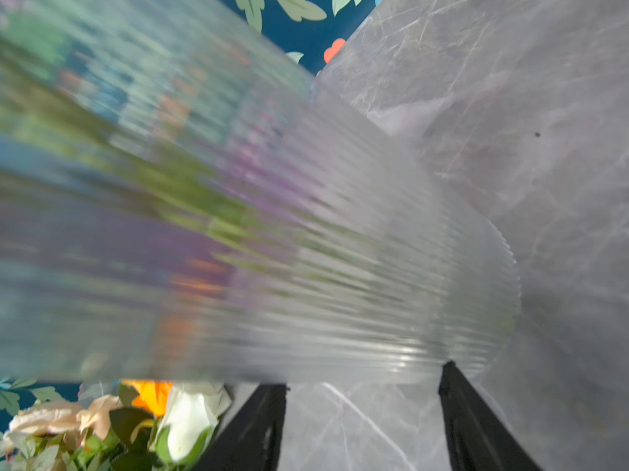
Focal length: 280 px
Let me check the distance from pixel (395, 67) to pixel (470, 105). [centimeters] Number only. 9
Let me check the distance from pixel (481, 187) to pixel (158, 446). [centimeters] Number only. 28
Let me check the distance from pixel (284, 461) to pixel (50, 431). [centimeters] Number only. 38
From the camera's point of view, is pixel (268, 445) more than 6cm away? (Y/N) Y
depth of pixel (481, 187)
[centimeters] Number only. 14
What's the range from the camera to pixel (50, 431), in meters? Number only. 0.41
